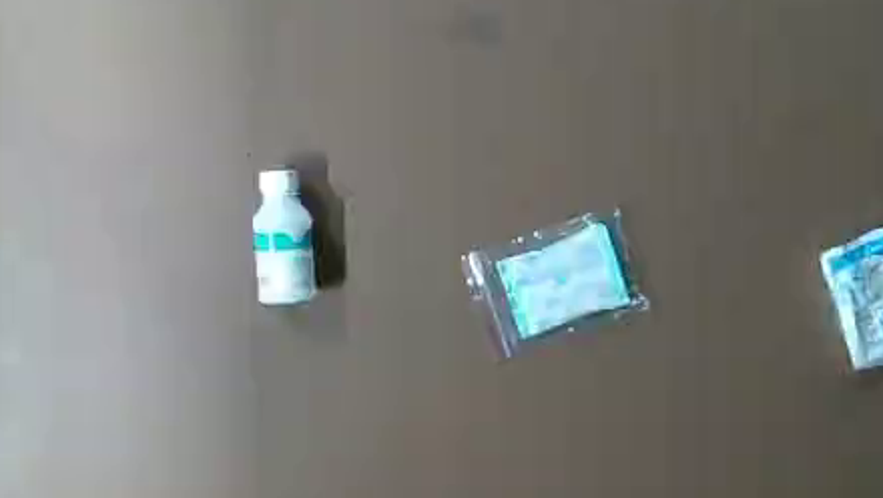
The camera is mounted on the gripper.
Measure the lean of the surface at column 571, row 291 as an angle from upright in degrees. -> 90
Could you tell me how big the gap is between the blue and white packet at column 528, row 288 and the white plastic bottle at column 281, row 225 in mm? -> 116
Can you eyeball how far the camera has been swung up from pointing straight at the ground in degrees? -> 5
